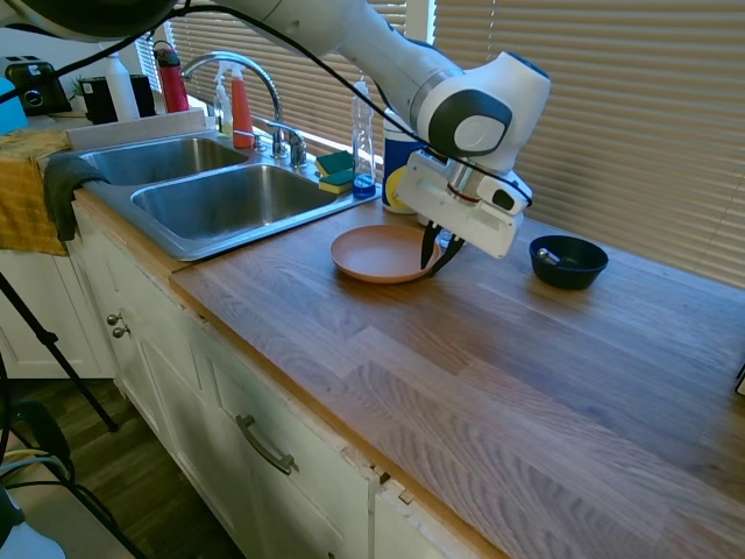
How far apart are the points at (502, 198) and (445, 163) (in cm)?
10.5
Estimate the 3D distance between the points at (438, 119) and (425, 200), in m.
0.190
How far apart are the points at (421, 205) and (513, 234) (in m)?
0.146
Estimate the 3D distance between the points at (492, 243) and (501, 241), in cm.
1.3
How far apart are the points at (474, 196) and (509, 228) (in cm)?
6.8
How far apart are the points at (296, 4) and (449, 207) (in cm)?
38.1
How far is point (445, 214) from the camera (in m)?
0.688
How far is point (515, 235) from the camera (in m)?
0.640
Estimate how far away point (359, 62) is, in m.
0.548
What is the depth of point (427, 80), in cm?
53.4
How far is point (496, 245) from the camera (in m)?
0.665
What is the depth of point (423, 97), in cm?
53.3
